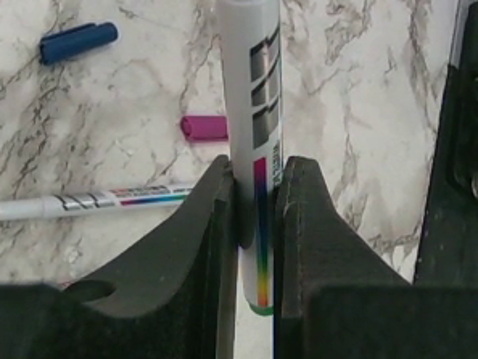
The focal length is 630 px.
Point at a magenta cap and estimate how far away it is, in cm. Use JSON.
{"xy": [203, 127], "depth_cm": 34.4}
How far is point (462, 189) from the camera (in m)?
0.475
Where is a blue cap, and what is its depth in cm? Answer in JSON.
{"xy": [78, 42], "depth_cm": 30.9}
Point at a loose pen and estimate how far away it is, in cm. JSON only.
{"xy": [81, 205], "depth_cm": 28.4}
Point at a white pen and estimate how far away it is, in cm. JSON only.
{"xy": [245, 21], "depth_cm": 9.6}
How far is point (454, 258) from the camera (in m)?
0.451
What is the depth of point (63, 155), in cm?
29.7
